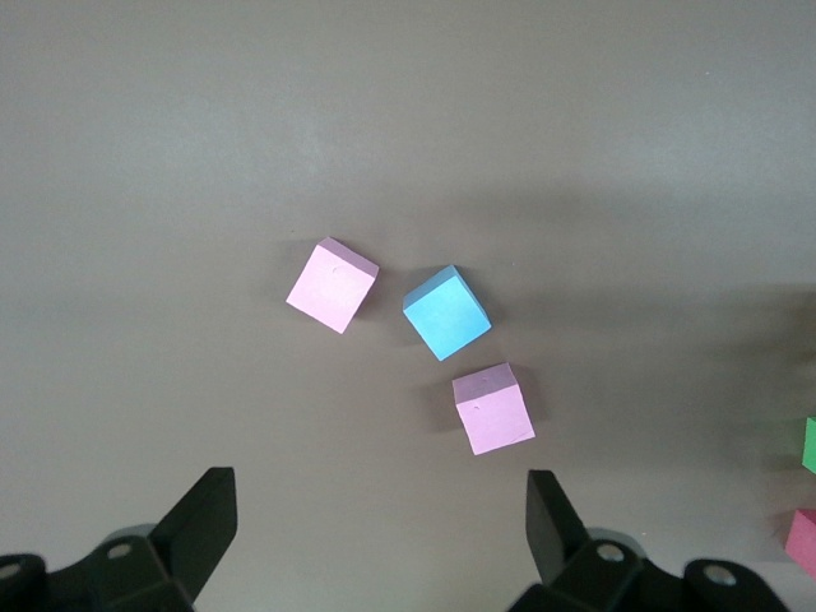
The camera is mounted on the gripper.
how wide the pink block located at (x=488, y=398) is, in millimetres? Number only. 61
